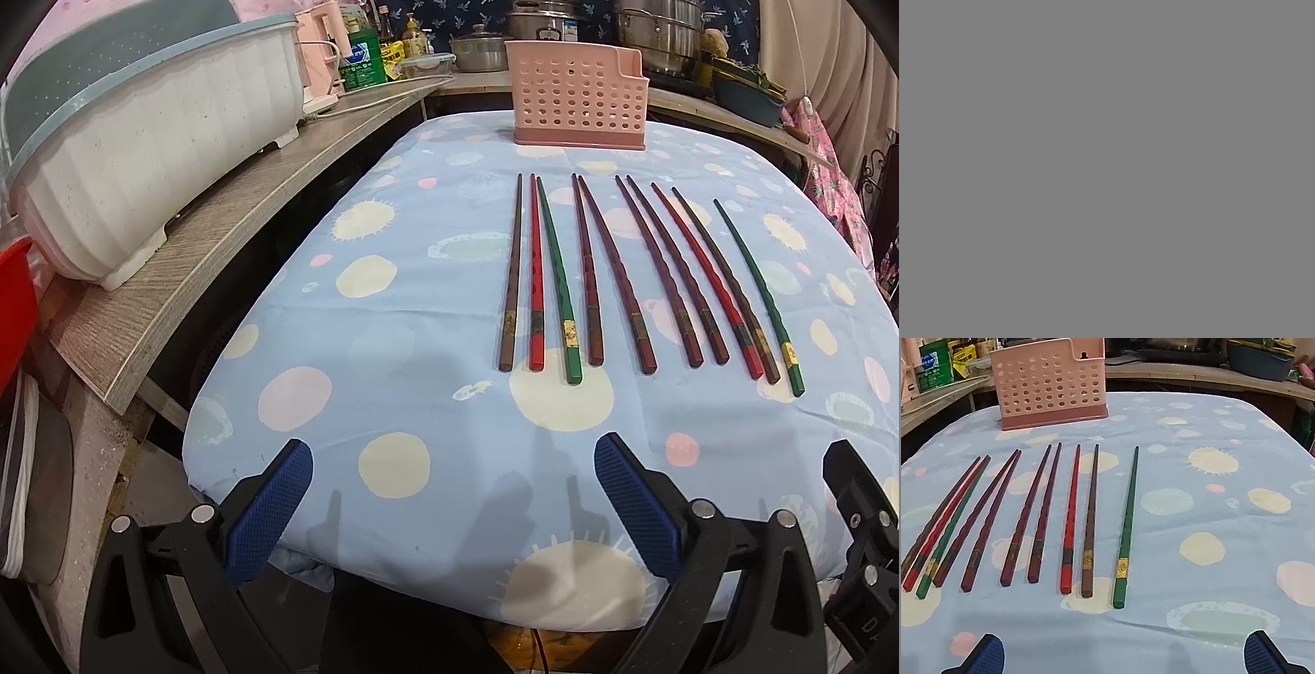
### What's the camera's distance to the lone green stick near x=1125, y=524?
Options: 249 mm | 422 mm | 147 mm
249 mm

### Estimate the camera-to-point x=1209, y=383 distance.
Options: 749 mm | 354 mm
749 mm

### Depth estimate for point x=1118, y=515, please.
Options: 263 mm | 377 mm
263 mm

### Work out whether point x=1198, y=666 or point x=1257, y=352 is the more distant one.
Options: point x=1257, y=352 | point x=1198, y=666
point x=1257, y=352

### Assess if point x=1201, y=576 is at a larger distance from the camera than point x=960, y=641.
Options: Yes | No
Yes

